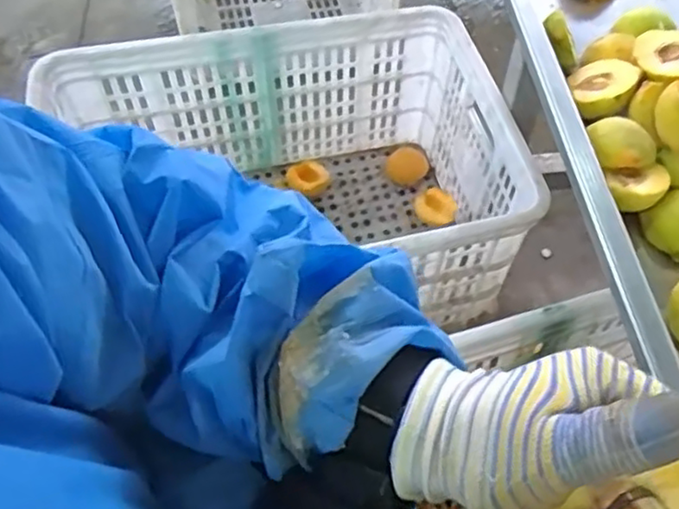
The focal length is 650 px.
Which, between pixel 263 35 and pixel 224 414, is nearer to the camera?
pixel 224 414

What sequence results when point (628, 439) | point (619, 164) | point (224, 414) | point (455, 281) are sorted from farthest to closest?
point (455, 281) → point (619, 164) → point (224, 414) → point (628, 439)

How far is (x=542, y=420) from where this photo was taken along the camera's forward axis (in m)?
0.26

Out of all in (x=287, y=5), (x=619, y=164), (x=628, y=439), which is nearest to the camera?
(x=628, y=439)

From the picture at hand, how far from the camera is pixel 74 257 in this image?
29.6 cm

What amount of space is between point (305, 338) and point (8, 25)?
1232mm

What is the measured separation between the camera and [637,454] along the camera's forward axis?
23.4 cm

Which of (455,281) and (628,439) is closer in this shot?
(628,439)

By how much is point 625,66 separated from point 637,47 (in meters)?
0.03

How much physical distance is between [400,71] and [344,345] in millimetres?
666

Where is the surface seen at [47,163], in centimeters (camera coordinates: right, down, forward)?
(-13.0, -4.2, 30.6)

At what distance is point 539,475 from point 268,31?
67.3cm

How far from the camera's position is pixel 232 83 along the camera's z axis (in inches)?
33.66

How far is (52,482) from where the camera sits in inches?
10.05

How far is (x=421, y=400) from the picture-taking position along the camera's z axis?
304mm

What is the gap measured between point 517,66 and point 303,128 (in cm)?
35.6

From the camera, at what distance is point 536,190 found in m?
0.67

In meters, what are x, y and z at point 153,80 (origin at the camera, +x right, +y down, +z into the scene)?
(-0.230, -0.219, 0.822)

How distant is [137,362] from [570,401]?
195 millimetres

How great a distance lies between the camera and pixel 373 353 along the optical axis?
30.7 cm

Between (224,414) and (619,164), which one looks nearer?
(224,414)

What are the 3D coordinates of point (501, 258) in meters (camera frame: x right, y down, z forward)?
(0.187, 0.003, 0.740)

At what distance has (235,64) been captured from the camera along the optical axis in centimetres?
82.7
